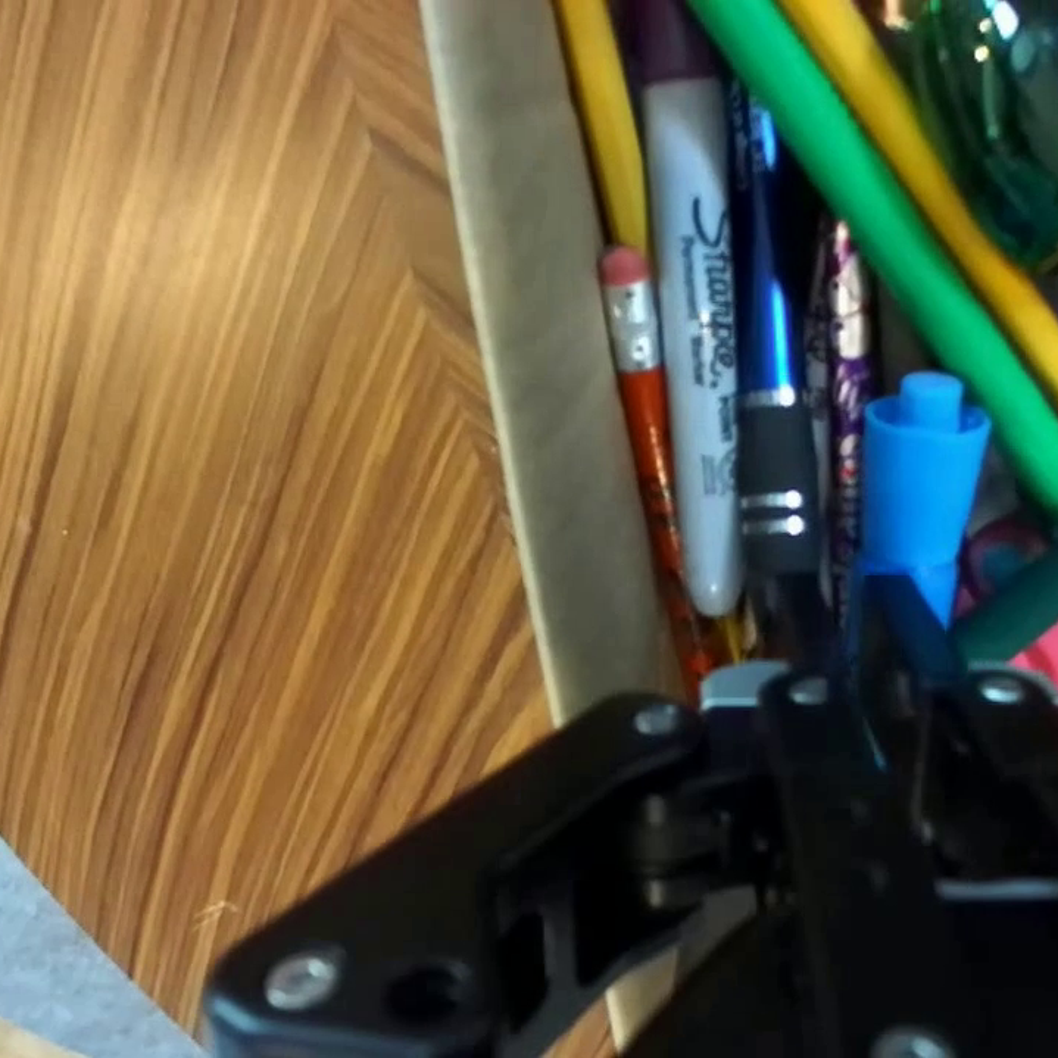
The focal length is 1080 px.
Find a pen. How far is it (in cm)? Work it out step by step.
Position in the image: (680, 99)
Endpoints: (659, 309), (734, 303)
Size in pixels = √((734 − 659)² + (309 − 303)²) = 75 px
True size ≈ 1.2 cm
Distance = focal length × true size ÷ size in pixels = 1080 × 1.2 ÷ 75 = 17.3 cm
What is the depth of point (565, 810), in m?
0.104
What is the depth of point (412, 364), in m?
0.238
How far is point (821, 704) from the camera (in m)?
0.125
